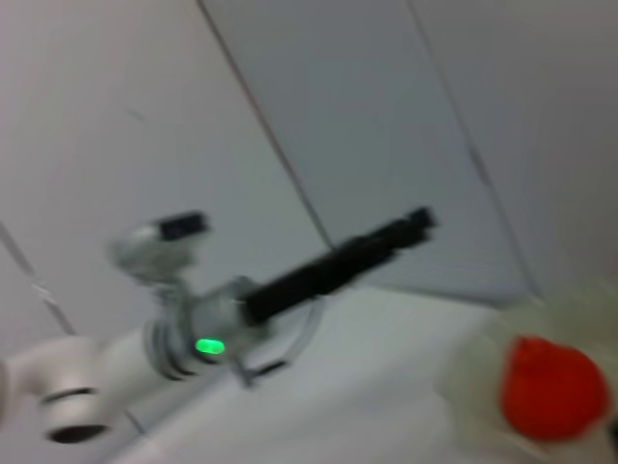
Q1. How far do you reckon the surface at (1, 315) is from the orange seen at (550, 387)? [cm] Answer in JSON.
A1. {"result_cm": 67.1}

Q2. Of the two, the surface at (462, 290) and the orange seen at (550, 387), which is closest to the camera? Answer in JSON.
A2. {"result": "orange seen at (550, 387)"}

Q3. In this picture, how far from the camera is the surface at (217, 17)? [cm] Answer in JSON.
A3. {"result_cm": 88.4}

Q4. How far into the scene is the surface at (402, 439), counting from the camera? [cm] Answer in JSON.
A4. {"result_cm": 57.5}

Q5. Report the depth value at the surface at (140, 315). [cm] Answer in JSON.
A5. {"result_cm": 85.7}

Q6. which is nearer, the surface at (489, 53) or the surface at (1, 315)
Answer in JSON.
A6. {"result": "surface at (489, 53)"}

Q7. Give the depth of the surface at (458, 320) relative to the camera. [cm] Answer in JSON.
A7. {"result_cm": 74.2}

